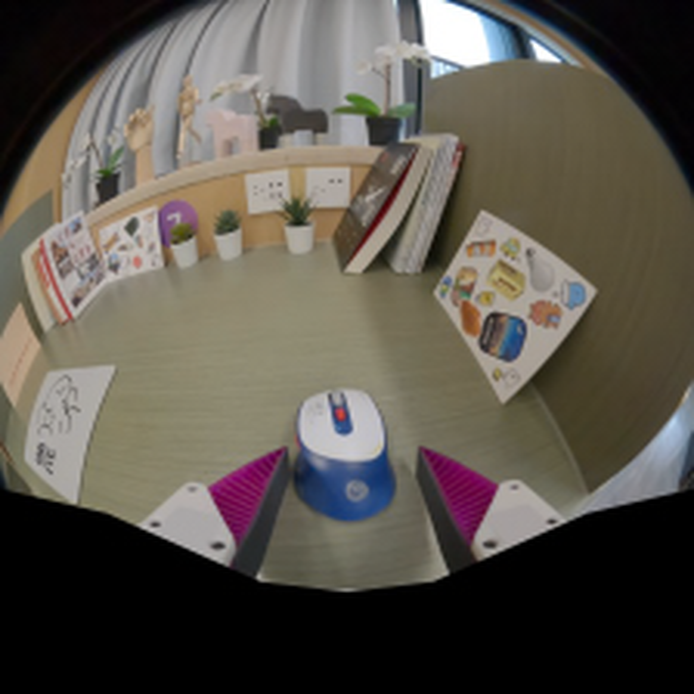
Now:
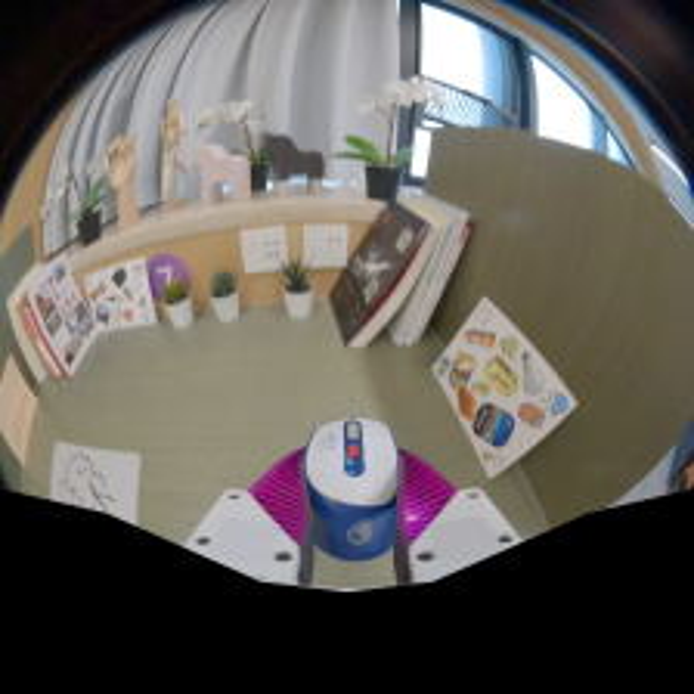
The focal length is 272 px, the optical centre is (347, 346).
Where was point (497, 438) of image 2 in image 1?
[507, 351]
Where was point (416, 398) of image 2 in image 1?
[414, 316]
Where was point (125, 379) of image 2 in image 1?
[124, 310]
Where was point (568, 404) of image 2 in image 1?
[586, 293]
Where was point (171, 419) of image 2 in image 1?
[156, 335]
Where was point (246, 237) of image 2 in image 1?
[251, 180]
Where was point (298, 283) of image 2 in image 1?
[299, 218]
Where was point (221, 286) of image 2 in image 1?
[224, 224]
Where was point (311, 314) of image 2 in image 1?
[312, 249]
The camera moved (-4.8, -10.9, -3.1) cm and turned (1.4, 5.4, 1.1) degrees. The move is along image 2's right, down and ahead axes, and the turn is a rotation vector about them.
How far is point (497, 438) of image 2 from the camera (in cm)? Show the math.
Same point in image 1: (507, 351)
Lens distortion: too large to triangulate
Depth ≈ 29.2 cm
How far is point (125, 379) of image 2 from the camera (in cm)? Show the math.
Same point in image 1: (124, 310)
Lens distortion: too large to triangulate
Depth ≈ 35.9 cm
